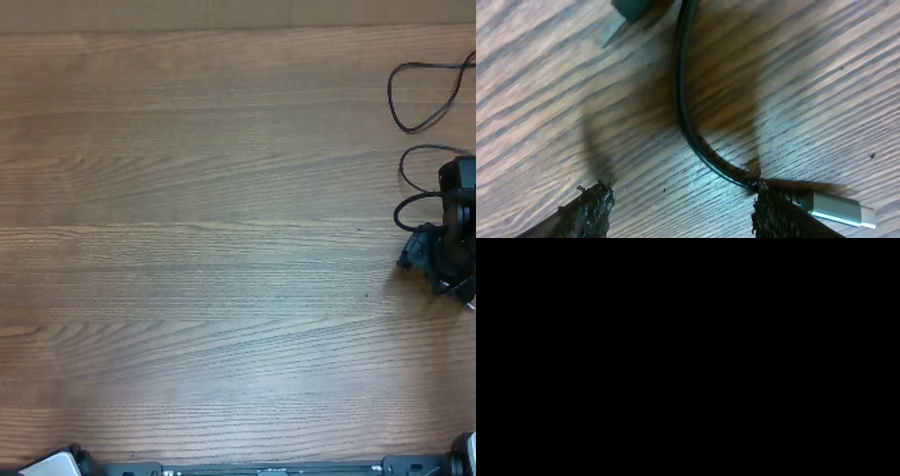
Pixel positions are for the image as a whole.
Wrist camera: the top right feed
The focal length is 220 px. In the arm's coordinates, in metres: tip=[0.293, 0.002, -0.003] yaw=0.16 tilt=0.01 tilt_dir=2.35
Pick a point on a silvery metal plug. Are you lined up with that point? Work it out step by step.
Silvery metal plug: at (837, 211)
Going straight down, the gripper lands at: (685, 186)
Gap right in the image ≈ 0.069 m
Gap up in the image ≈ -0.007 m
Image right, in the arm's axes = (cos(yaw), sin(yaw)) = (cos(0.16), sin(0.16)) = (0.987, 0.159)
Image up, in the arm's axes = (-sin(yaw), cos(yaw)) = (-0.159, 0.987)
Move = gap right * image right + gap up * image up = 0.069 * (0.987, 0.159) + (-0.007) * (-0.159, 0.987) = (0.069, 0.004) m
Goal = tip + move = (0.293, 0.002) + (0.069, 0.004) = (0.362, 0.006) m
Distance to move = sqrt(0.069^2 + 0.004^2) = 0.069 m
Lined up (within 0.02 m)? 0.069 >= 0.02, so no
